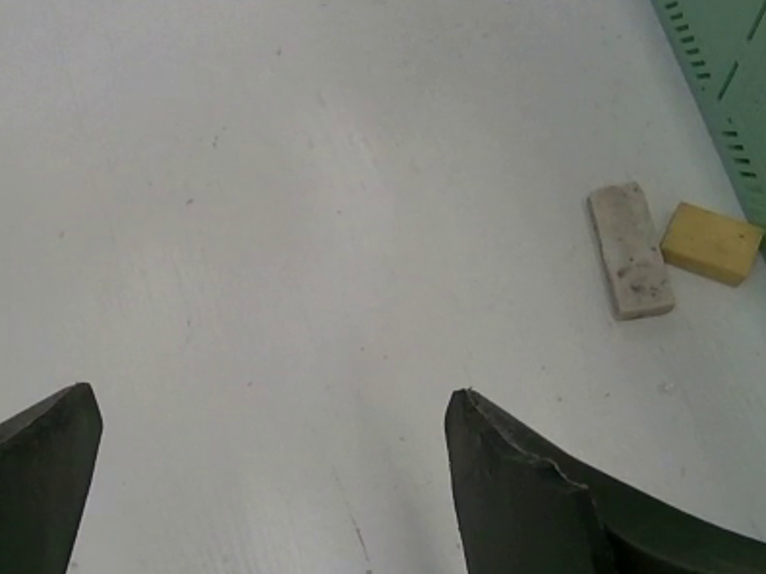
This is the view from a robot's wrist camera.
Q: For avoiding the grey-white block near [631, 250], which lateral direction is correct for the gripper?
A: left
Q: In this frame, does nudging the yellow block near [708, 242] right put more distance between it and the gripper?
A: yep
